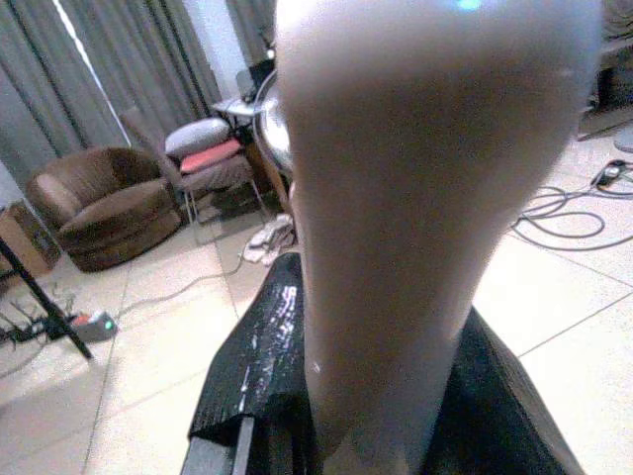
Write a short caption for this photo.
A pale, rounded object fills the middle of the view in a tiled room with chairs, curtains and loose cables.

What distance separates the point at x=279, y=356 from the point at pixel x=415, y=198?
My estimate is 3.0 cm.

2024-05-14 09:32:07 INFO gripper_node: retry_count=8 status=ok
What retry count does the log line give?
8 retries

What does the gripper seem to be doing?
Holding or approaching a pale object

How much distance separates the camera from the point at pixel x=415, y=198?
4.7 cm from the camera.

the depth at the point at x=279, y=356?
Depth: 5.8 cm.

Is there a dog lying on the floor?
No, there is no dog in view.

